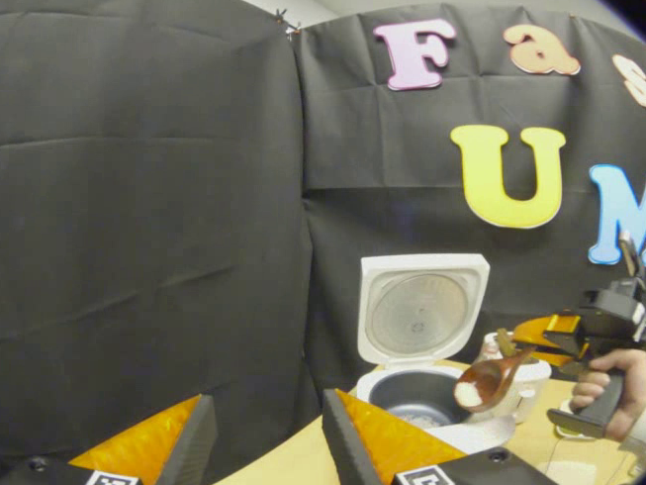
Input: What's the z-distance of pixel 81,295 from the camera?
Options: 52.4 centimeters | 30.2 centimeters
Output: 52.4 centimeters
Input: Pixel 42,323 is how far from the camera?
Options: 30.5 centimeters | 43.8 centimeters
Output: 43.8 centimeters
Input: Say which is nearer to the lens: pixel 448,270 or pixel 157,185.
Options: pixel 157,185 | pixel 448,270
Output: pixel 448,270
Input: I'd like the distance from the camera to pixel 46,325.
Options: 44.7 centimeters | 66.1 centimeters
Output: 44.7 centimeters
Input: Looking at this photo, what's the depth of pixel 30,239?
Options: 61.4 centimeters | 29.6 centimeters | 42.6 centimeters
Output: 42.6 centimeters
